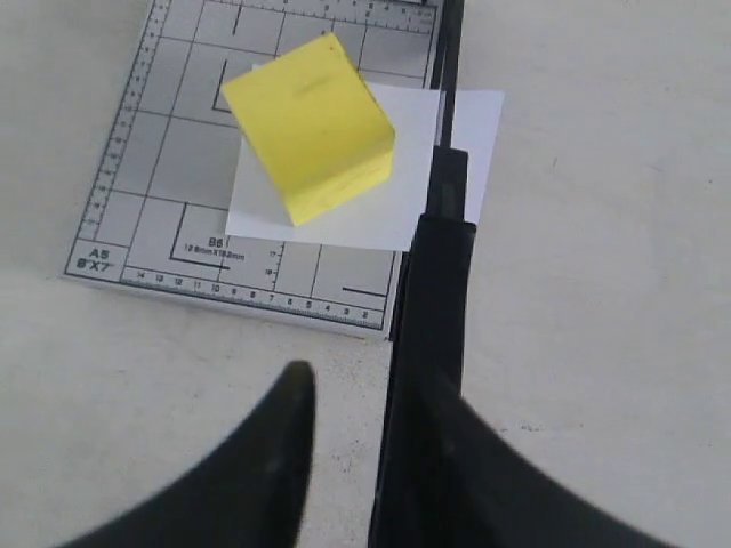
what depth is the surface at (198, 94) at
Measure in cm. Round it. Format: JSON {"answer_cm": 33}
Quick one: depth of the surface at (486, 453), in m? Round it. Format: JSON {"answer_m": 0.08}
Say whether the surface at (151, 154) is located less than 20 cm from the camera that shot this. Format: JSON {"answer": false}
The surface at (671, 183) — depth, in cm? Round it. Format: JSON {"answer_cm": 35}
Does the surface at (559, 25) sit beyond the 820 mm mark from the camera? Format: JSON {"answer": false}
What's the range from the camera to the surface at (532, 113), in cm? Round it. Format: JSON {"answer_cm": 36}
